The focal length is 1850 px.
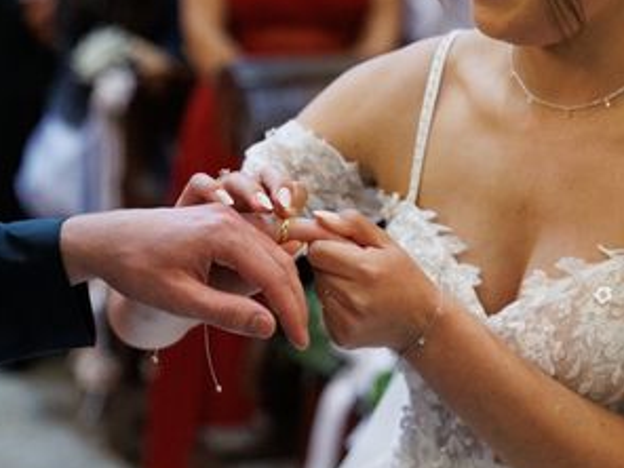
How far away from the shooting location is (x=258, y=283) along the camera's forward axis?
80.3 inches

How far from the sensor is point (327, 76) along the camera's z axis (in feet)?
14.4

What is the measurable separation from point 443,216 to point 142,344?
0.41m

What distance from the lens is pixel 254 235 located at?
2.07m

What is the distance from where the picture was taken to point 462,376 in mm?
2118

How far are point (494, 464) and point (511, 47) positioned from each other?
535 mm

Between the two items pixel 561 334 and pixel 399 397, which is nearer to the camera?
pixel 561 334

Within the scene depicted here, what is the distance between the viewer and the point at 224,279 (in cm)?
213

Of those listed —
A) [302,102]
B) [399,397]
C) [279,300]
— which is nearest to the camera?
[279,300]

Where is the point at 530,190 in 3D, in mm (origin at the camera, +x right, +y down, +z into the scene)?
(267, -53, 2300)

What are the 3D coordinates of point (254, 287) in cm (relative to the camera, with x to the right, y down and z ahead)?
(-6, 6, 207)

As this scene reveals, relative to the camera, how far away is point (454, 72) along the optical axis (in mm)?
2412

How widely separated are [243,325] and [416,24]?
364 cm

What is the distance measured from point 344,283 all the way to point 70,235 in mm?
319

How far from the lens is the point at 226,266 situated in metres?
2.08

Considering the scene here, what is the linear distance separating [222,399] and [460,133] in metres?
2.62

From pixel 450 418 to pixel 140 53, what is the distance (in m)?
3.26

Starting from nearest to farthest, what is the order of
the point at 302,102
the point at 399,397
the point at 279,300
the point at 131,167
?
the point at 279,300 → the point at 399,397 → the point at 302,102 → the point at 131,167

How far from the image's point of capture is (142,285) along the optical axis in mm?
2058

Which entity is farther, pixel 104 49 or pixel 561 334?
pixel 104 49

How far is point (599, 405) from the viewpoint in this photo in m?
2.22

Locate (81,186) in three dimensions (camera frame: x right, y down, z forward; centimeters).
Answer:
(-70, -14, 557)

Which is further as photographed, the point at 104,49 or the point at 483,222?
the point at 104,49
